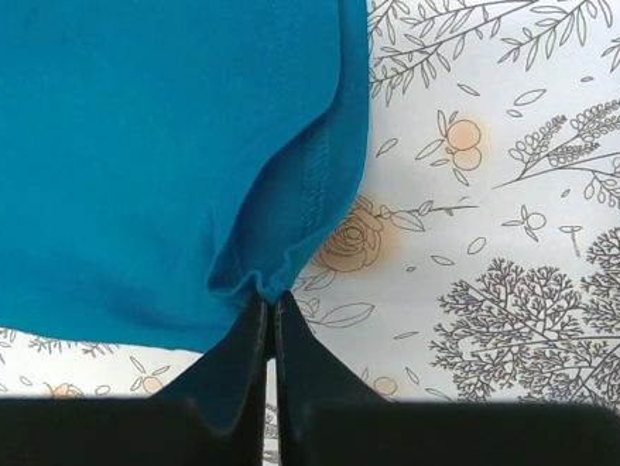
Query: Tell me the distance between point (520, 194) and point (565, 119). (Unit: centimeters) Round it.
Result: 3 centimetres
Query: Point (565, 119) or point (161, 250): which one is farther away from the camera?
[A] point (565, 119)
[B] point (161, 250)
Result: B
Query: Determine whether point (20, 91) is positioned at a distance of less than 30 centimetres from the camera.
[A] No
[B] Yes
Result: B
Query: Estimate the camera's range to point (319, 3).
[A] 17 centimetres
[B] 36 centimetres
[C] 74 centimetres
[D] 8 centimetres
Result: A
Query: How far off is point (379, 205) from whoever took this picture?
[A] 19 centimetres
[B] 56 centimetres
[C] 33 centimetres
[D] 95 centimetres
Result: A
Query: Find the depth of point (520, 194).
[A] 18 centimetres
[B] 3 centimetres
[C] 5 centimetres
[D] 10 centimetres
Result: A
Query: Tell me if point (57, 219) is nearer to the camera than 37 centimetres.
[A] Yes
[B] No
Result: A
